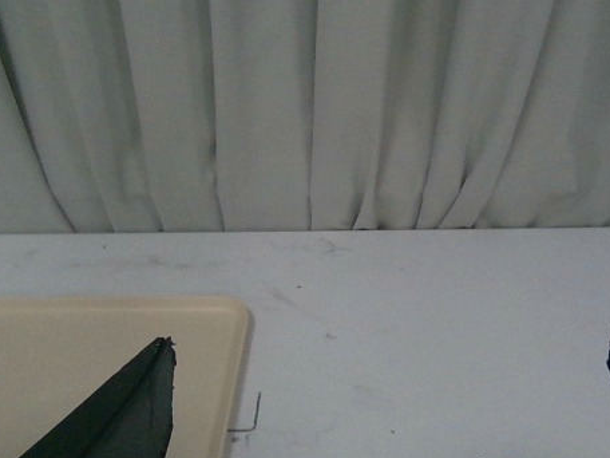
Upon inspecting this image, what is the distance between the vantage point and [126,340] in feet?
1.591

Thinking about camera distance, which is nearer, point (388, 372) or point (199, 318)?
point (388, 372)

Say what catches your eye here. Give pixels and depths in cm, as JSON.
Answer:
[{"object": "plate", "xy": [20, 374], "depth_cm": 45.5}]

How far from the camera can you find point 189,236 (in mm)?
635

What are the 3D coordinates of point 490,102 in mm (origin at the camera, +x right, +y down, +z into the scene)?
(181, -124, 511)

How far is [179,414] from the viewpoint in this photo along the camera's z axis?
0.411m

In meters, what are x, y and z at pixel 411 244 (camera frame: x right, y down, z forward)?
(0.122, 0.018, 0.609)

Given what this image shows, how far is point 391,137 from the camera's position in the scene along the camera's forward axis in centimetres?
54.5

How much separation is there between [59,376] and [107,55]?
28.8 centimetres

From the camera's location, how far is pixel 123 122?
21.34 inches

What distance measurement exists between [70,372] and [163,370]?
40.9cm

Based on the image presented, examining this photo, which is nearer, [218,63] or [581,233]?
[218,63]

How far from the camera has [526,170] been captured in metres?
0.567

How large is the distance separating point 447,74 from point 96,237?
0.437 meters

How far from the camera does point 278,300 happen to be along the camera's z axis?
1.740ft

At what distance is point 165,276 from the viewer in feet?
1.868

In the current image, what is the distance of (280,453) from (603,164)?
1.476 feet
